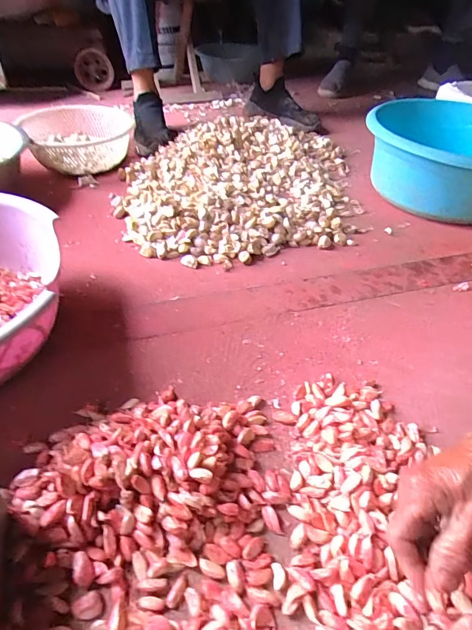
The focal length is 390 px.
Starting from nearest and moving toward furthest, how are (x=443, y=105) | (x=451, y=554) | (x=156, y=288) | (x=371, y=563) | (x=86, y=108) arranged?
(x=451, y=554) → (x=371, y=563) → (x=156, y=288) → (x=443, y=105) → (x=86, y=108)

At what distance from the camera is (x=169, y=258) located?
2.312ft

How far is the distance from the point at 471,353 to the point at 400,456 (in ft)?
0.783

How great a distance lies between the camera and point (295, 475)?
0.428 meters

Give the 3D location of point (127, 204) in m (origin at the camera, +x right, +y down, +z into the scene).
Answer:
(-0.233, -0.237, 0.840)

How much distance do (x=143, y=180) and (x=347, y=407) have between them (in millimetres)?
711

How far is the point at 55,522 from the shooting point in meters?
0.355

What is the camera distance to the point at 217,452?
0.400 m

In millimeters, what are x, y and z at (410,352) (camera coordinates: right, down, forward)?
(255, 55, 570)

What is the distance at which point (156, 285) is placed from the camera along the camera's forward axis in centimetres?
64.6

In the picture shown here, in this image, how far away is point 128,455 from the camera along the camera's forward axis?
385 mm

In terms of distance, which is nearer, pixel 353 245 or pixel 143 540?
pixel 143 540

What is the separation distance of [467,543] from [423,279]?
48.4 cm

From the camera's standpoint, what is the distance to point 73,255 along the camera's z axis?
0.709m

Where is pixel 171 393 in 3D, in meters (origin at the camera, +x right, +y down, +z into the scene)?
(-0.080, 0.098, 0.489)

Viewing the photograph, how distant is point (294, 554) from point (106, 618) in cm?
17.5

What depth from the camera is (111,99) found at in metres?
1.473

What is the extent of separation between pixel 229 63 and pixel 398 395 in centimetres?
156.1

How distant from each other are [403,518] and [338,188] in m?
0.782

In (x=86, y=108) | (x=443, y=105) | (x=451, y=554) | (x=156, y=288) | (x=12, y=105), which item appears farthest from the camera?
(x=12, y=105)

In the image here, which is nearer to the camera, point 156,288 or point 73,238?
point 156,288

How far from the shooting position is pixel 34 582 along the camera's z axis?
13.41 inches

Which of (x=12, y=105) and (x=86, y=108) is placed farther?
(x=12, y=105)
